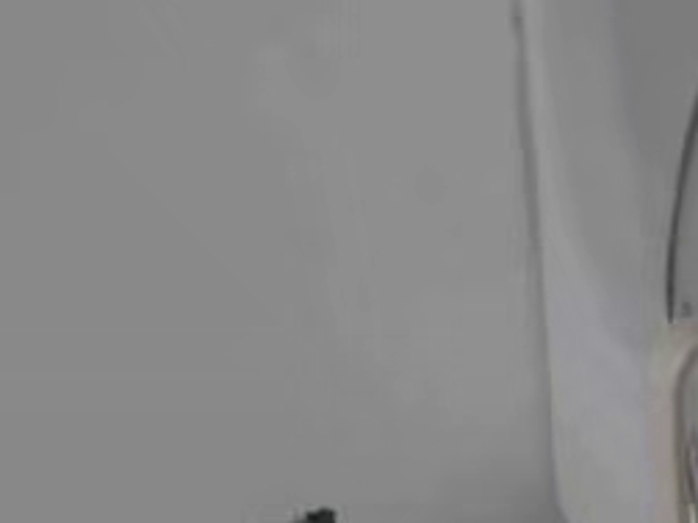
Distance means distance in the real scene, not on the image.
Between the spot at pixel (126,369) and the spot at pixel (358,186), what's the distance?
20.3 centimeters

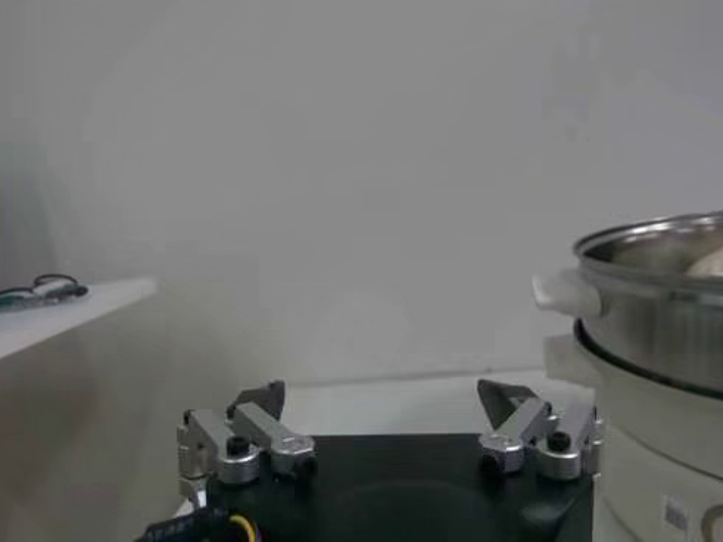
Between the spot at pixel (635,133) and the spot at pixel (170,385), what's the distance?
78.9 centimeters

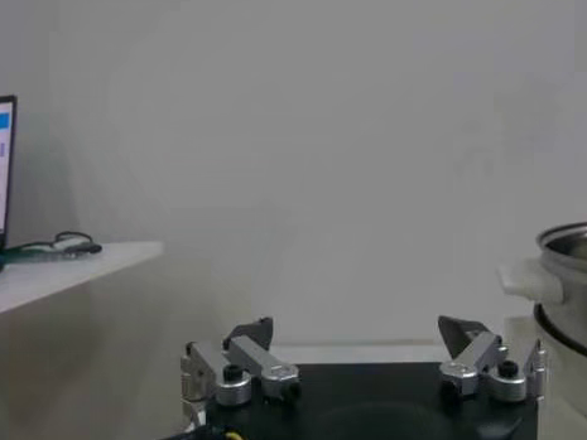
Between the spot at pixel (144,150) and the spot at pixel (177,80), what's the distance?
13.8 centimeters

